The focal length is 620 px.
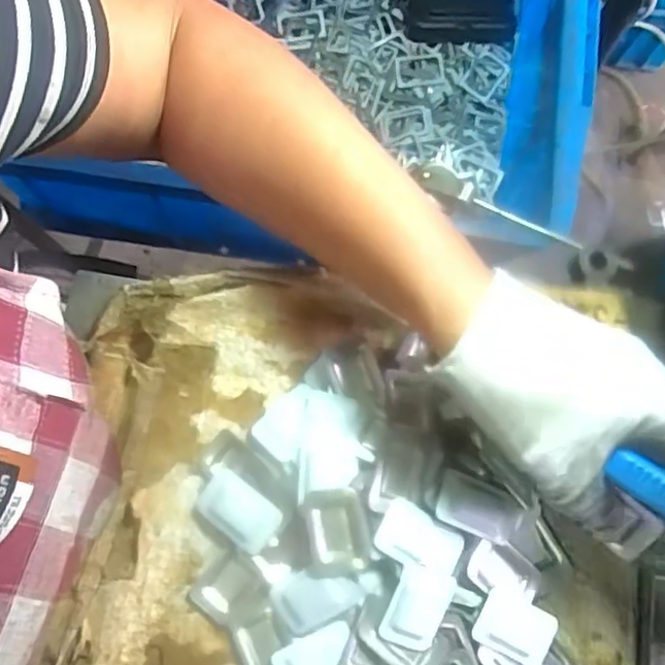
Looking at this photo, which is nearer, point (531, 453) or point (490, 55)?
point (531, 453)

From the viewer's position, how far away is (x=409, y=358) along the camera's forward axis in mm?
334

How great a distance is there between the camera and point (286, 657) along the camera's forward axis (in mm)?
302

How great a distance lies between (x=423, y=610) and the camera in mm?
293

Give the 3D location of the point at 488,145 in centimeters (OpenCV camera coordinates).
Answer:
(15.8, -19.0, 62.8)

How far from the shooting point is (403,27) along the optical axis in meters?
0.624

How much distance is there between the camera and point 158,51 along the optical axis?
0.926ft

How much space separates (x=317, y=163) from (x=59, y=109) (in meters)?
0.108

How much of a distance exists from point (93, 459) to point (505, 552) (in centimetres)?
19.9

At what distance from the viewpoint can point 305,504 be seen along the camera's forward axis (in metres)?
0.303

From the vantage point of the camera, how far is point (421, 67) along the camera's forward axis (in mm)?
625

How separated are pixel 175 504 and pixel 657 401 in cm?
23.2

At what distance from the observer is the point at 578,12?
51.8cm

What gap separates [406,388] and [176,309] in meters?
0.131

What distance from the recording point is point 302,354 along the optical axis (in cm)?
34.4

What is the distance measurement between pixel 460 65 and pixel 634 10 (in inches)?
10.35

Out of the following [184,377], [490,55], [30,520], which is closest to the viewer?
[30,520]

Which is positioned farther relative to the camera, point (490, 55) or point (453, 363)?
point (490, 55)

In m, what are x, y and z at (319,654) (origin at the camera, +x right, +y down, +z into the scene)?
(-0.006, 0.155, 0.302)

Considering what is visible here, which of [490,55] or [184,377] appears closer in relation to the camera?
[184,377]

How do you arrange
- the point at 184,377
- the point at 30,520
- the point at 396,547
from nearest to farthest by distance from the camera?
1. the point at 30,520
2. the point at 396,547
3. the point at 184,377

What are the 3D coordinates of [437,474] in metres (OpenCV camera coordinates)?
(0.053, 0.071, 0.311)

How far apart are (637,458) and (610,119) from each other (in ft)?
4.066
